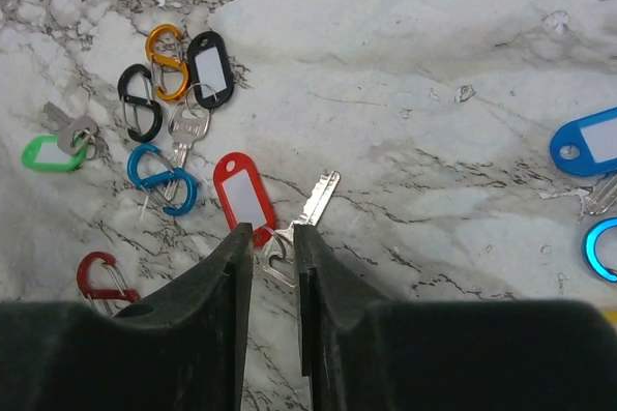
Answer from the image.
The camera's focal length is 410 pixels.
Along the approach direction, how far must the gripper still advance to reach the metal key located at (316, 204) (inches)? 1.0 in.
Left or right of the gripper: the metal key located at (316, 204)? Right.
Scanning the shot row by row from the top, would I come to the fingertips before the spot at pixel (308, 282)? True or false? True.
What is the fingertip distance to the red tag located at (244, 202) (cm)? 4.4 cm.
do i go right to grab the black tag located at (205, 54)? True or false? False.
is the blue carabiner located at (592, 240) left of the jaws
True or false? False.
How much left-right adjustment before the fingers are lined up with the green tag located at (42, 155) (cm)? Left: 14.3 cm.
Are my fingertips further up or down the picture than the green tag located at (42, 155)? Down.
